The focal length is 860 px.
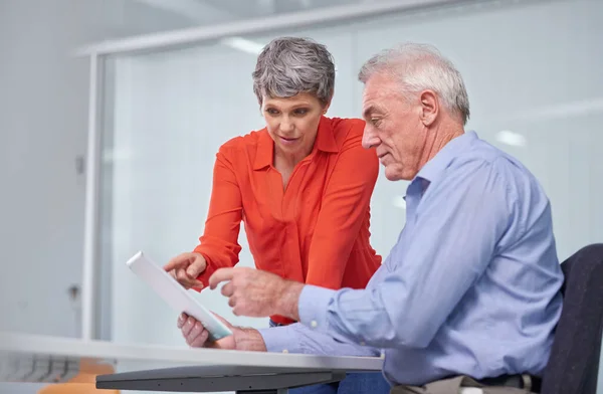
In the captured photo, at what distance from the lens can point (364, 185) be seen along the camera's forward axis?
2.29m

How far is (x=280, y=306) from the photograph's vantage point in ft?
5.25

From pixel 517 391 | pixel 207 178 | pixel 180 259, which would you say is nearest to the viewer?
pixel 517 391

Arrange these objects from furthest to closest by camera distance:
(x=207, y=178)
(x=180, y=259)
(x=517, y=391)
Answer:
(x=207, y=178)
(x=180, y=259)
(x=517, y=391)

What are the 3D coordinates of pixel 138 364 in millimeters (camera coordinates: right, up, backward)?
(-258, -264, -1360)

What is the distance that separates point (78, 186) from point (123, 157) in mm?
360

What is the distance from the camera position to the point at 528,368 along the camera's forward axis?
1.54 m

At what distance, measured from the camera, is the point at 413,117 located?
5.99 ft

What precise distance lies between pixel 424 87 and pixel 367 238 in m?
0.70

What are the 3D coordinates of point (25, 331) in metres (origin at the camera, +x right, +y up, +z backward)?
(-1.66, -0.81, -5.20)

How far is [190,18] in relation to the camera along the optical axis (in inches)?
206

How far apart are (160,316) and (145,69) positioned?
1511 mm

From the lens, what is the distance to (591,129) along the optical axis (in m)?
3.93

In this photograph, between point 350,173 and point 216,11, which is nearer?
point 350,173

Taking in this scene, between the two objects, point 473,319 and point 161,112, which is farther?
point 161,112

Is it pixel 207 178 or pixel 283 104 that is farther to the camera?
pixel 207 178

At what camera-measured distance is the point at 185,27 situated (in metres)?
5.23

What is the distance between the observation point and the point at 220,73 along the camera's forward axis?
507cm

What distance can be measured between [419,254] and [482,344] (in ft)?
0.66

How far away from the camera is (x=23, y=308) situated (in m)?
5.21

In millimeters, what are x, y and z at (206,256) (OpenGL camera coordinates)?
(-244, -154, -2217)

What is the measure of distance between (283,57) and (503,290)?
3.11ft

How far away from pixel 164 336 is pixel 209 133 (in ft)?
4.00
